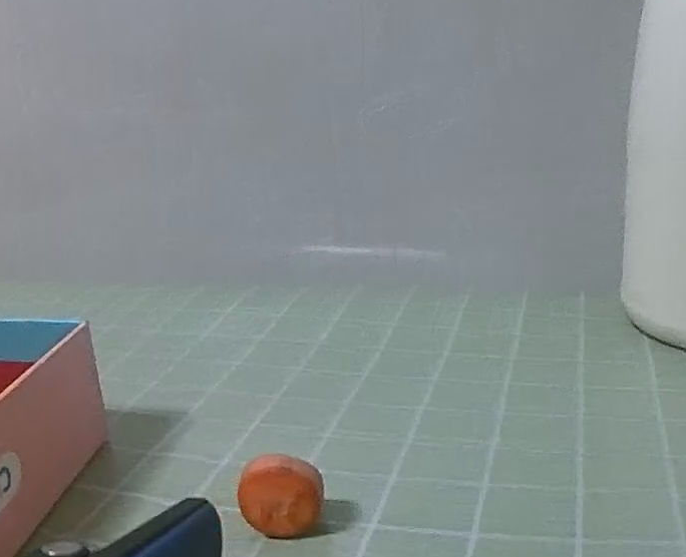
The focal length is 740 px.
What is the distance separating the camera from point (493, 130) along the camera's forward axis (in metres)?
0.510

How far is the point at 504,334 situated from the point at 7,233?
50.4cm

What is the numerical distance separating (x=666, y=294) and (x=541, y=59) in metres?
0.196

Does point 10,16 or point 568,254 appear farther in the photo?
point 10,16

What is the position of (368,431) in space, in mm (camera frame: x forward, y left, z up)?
(331, -11, -69)

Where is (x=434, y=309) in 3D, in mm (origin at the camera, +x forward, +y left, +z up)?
(477, -59, -20)

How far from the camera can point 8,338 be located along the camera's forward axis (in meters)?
0.332

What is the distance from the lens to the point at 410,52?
515 millimetres

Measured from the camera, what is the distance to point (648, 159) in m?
0.378

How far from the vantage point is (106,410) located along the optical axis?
0.371 metres

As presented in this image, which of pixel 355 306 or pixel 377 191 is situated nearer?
pixel 355 306

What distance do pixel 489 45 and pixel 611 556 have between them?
371 mm

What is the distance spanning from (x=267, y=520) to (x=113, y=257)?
17.51 inches

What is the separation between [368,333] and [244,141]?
213 millimetres

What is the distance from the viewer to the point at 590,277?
1.679 feet

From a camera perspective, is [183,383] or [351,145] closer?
[183,383]

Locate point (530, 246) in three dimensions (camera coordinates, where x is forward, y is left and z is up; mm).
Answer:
(522, -133, 23)

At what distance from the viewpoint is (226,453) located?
32.2cm

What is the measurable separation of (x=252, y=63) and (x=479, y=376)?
12.37 inches

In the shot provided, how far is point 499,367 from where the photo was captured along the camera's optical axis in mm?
387

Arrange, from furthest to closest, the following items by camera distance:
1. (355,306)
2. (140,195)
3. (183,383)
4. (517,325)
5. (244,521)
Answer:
(140,195), (355,306), (517,325), (183,383), (244,521)

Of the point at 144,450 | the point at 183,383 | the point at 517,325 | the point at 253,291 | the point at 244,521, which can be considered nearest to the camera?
the point at 244,521

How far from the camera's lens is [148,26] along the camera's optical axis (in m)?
0.577
